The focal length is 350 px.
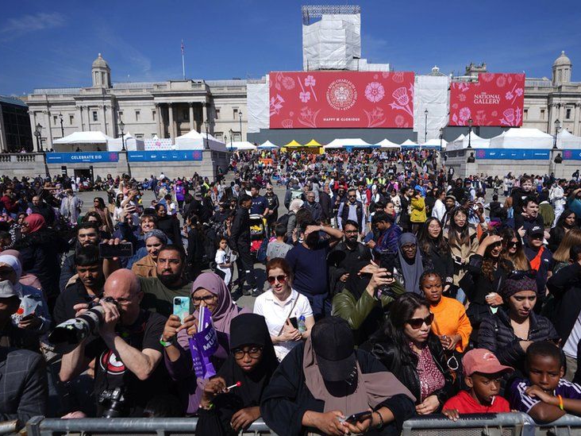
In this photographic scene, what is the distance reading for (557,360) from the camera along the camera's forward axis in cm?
204

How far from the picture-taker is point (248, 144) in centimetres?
3929

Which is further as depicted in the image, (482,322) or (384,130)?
(384,130)

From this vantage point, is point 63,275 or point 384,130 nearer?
point 63,275

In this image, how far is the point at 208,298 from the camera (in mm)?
2929

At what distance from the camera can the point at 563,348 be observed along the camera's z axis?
121 inches

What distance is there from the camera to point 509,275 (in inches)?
116

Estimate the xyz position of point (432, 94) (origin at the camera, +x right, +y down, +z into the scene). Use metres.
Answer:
(21.92, -18.97, 52.66)

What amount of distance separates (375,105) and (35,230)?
2061 inches

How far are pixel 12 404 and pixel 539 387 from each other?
3.28m

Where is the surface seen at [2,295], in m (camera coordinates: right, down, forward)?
(-2.34, 0.63, 3.18)

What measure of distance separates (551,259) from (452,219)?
4.64ft

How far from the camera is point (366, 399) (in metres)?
2.07

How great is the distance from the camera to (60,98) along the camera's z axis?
6927 centimetres

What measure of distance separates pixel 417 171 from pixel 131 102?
58744mm

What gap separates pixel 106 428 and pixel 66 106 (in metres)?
81.5

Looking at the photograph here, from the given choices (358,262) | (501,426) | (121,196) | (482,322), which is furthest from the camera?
(121,196)

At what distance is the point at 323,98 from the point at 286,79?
6040 mm

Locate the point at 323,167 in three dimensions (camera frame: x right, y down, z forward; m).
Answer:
(3.12, -4.65, 32.32)

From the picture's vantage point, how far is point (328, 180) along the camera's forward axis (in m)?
19.9

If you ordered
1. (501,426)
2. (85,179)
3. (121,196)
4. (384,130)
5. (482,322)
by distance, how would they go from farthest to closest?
(384,130)
(85,179)
(121,196)
(482,322)
(501,426)

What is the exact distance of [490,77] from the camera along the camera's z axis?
4939 cm

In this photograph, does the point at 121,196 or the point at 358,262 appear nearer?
the point at 358,262
